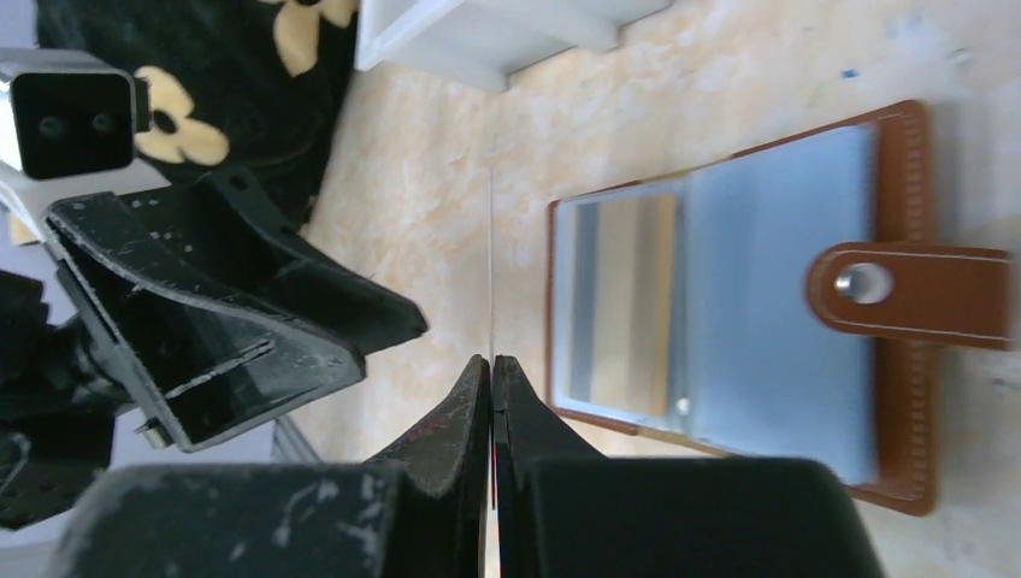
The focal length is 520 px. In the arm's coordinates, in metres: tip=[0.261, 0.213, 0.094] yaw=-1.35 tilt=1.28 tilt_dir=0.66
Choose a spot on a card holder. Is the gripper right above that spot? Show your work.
Card holder: pixel (940, 307)
Where the gripper would land: (667, 369)
Gap right in the image ~ 0.089 m
Gap up in the image ~ 0.011 m
Image right, in the arm's axes = (cos(yaw), sin(yaw)) = (cos(-1.35), sin(-1.35)) = (0.219, -0.976)
Image up, in the arm's axes = (-sin(yaw), cos(yaw)) = (0.976, 0.219)
Move = gap right * image right + gap up * image up = 0.089 * (0.219, -0.976) + 0.011 * (0.976, 0.219) = (0.030, -0.084) m
Goal = tip + move = (0.261, 0.213) + (0.030, -0.084) = (0.291, 0.129) m
Length of the move = sqrt(0.030**2 + (-0.084)**2) = 0.089 m
Lined up (within 0.02 m)? 0.089 >= 0.02, so no
